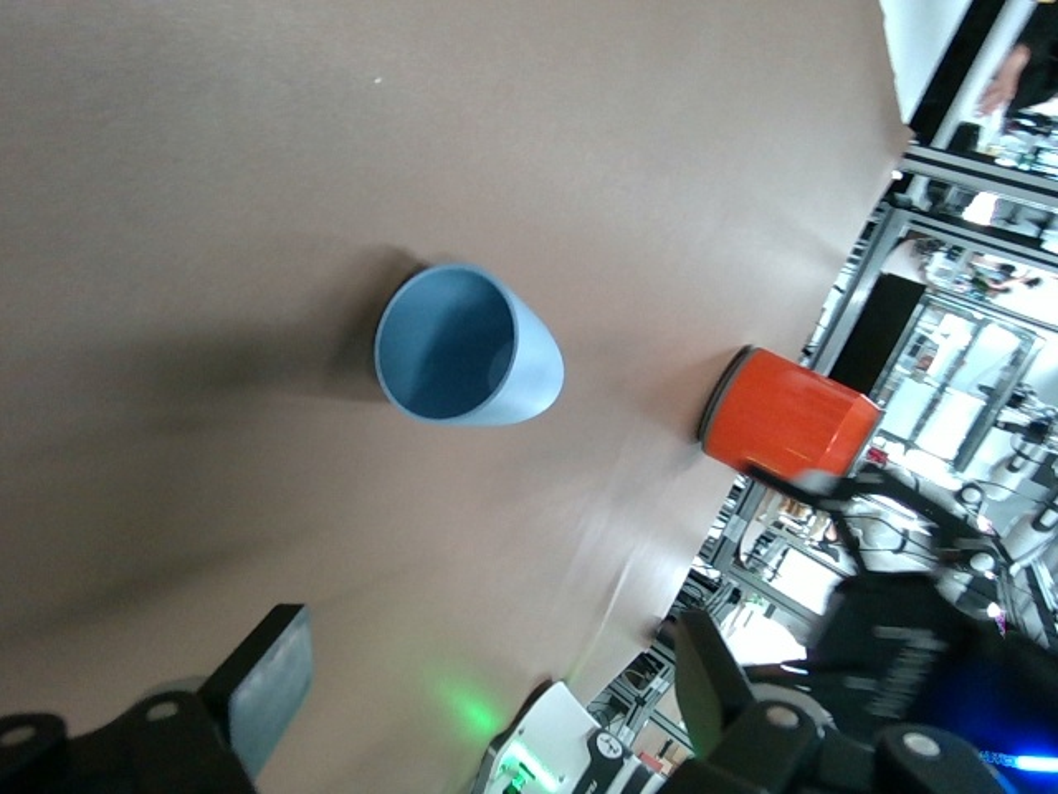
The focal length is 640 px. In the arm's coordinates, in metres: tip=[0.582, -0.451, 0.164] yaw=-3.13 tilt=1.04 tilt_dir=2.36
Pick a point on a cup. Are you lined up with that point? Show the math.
Cup: pixel (448, 348)
Spot straight below the gripper: (164, 379)
Error right in the picture ≈ 0.139 m
Error up in the picture ≈ -0.069 m (as if seen from straight overhead; perspective puts the point's pixel above the landing spot)
Picture right, in the arm's axes = (cos(yaw), sin(yaw)) = (cos(-3.13), sin(-3.13)) = (-1.000, -0.012)
Picture up, in the arm's axes = (-sin(yaw), cos(yaw)) = (0.012, -1.000)
Move = error right × picture right + error up × picture up = 0.139 × (-1.000, -0.012) + (-0.069) × (0.012, -1.000) = (-0.140, 0.067) m
Goal = tip + move = (0.582, -0.451) + (-0.140, 0.067) = (0.442, -0.384) m
Length of the move = √((-0.140)² + 0.067²) = 0.155 m
Lined up (within 0.02 m)? 0.155 ≥ 0.02, so no
